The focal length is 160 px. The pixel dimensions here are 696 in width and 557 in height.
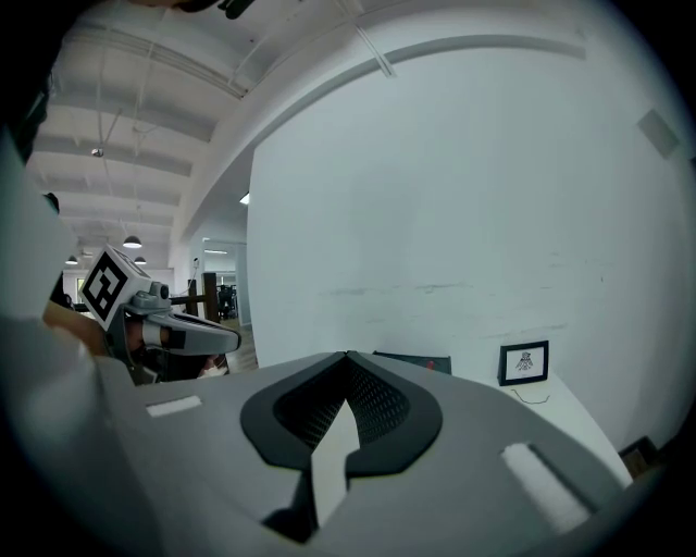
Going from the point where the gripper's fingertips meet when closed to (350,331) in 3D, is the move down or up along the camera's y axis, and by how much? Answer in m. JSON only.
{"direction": "down", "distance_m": 0.147}

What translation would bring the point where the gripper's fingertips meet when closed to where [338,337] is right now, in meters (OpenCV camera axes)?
(-0.030, 0.183, 0.491)

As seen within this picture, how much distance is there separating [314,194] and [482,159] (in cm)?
61.9

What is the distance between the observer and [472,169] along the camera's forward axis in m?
0.36

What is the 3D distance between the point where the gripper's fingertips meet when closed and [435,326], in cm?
42.9

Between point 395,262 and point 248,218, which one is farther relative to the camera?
point 248,218

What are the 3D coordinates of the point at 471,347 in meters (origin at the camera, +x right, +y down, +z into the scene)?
(0.348, 0.205, 0.380)

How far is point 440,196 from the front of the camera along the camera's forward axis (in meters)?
0.42

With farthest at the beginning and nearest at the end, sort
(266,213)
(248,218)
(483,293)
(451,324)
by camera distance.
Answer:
(248,218) → (266,213) → (451,324) → (483,293)

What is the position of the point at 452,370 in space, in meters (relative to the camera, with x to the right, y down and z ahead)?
(0.310, 0.283, 0.400)

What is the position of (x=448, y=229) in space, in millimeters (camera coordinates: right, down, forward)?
(282, -131, 413)

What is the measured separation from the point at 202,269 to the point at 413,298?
582.5 centimetres

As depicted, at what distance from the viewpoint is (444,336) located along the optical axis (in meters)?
0.42

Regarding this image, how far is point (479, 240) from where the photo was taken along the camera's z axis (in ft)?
1.23

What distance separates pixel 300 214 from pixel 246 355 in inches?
121.76

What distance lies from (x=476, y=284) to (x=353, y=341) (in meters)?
0.43

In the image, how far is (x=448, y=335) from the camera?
16.32 inches

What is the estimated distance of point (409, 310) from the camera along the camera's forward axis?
0.47m

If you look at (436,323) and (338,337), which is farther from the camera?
(338,337)

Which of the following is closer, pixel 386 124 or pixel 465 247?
pixel 465 247

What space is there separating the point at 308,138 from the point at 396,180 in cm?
55.7

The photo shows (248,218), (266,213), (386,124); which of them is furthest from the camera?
(248,218)

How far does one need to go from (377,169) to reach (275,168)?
64.4 centimetres

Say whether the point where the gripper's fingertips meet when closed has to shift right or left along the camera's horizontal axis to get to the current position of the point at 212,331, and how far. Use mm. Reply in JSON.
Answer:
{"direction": "left", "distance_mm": 140}

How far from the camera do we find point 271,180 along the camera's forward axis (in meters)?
0.81

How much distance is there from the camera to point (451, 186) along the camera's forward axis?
40.0 cm

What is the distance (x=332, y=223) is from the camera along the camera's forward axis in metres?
0.61
